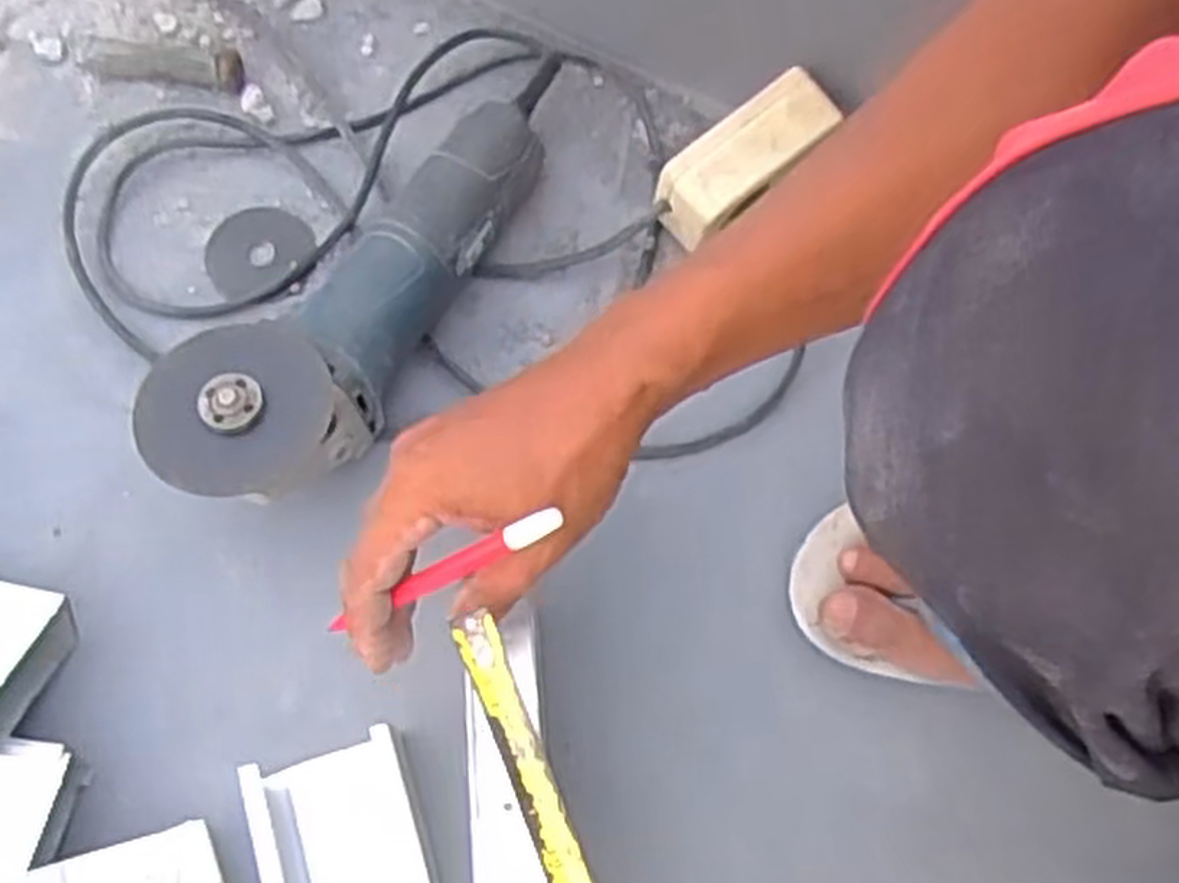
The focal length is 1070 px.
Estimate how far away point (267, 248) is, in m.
0.629
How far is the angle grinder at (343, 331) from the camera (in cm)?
58.3
